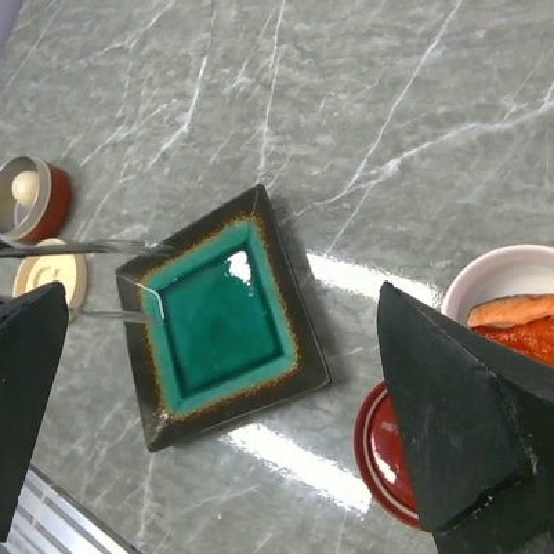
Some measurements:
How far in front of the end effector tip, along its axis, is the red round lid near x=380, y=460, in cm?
5.5
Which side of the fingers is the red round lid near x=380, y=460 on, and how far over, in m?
right: 0.119
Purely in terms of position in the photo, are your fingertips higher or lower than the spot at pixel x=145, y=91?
lower
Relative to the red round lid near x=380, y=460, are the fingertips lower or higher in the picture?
higher
